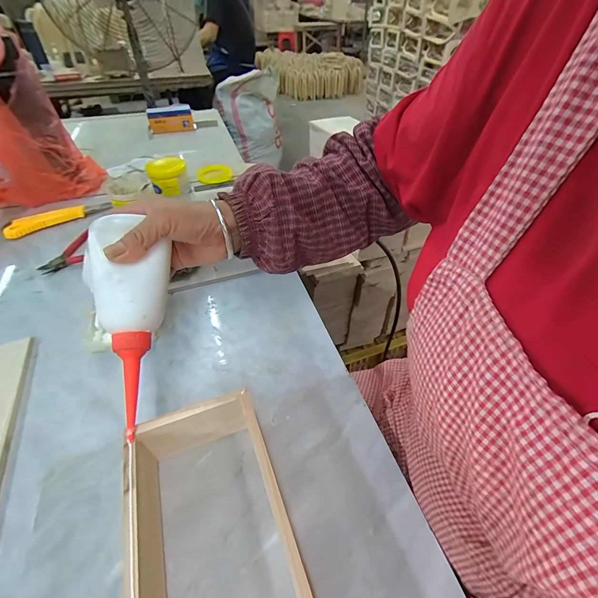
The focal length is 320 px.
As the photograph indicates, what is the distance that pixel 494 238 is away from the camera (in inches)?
6.34

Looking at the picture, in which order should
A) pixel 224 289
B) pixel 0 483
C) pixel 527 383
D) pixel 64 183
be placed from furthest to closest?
pixel 64 183, pixel 224 289, pixel 0 483, pixel 527 383

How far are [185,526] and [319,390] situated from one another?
169mm

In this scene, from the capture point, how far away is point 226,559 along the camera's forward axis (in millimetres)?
244

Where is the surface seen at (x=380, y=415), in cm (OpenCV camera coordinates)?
(9.1, 13.1, 36.1)

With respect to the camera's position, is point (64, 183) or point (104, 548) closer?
point (104, 548)

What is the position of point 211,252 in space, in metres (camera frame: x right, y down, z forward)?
(-0.086, -0.046, 0.315)

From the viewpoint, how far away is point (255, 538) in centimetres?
25.3

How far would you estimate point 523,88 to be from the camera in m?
0.174

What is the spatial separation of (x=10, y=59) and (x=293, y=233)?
0.636 meters

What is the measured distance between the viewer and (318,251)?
346mm

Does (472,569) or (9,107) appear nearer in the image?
(472,569)

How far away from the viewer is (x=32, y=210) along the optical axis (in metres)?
0.644

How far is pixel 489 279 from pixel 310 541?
23.3 centimetres

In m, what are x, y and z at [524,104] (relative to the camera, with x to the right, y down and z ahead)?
(0.121, -0.105, 0.174)

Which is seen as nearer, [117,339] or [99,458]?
[117,339]

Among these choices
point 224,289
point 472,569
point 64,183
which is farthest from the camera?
point 64,183

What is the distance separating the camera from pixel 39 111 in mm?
601

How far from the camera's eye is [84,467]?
29.0cm

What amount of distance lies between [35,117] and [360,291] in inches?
27.90

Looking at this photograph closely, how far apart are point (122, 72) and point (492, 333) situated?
1977mm

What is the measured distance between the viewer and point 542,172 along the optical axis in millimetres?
147
